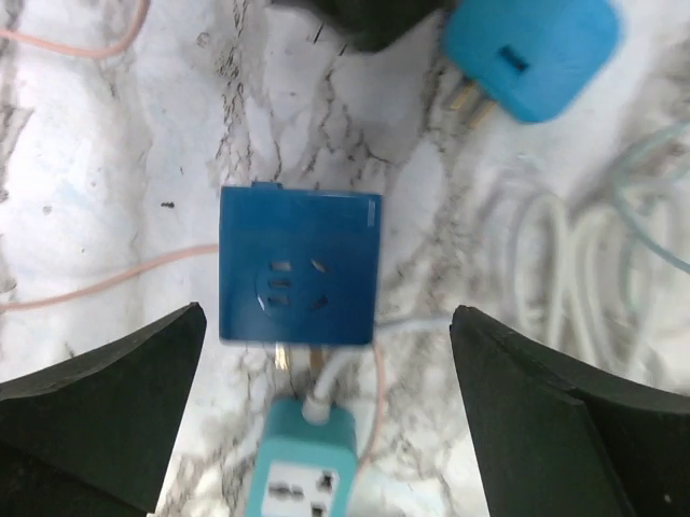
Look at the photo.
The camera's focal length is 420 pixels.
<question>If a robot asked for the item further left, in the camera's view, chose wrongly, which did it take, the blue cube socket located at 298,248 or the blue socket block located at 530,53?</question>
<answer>The blue socket block</answer>
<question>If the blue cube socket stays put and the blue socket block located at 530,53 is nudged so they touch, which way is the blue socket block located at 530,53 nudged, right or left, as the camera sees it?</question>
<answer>Left</answer>
